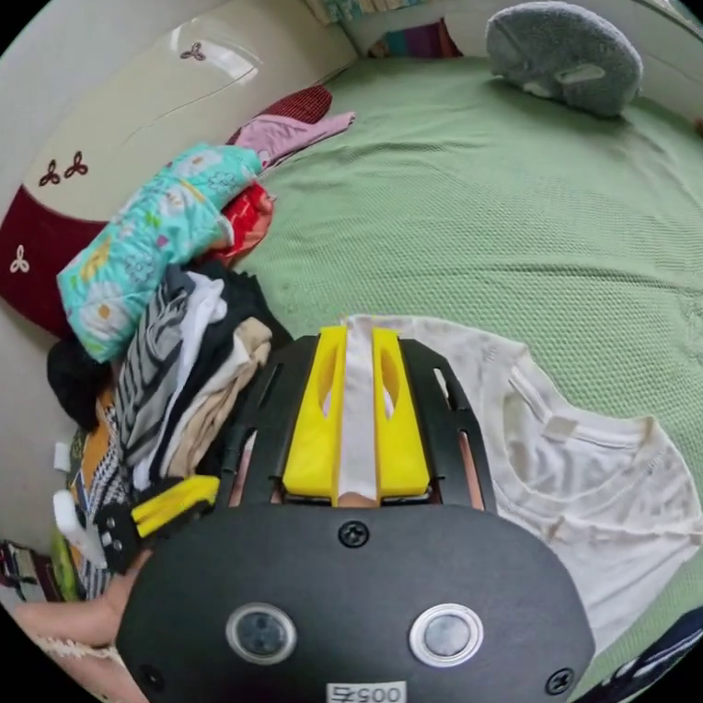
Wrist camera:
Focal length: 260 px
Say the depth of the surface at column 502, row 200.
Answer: I'd estimate 0.283 m.
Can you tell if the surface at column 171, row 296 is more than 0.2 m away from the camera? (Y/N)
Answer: Y.
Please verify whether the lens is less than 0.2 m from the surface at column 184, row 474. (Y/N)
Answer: N.
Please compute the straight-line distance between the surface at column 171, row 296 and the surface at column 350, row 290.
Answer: Around 0.262 m, point to point.
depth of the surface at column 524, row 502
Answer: Roughly 0.181 m from the viewpoint.
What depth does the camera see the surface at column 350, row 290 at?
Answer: The depth is 0.332 m.
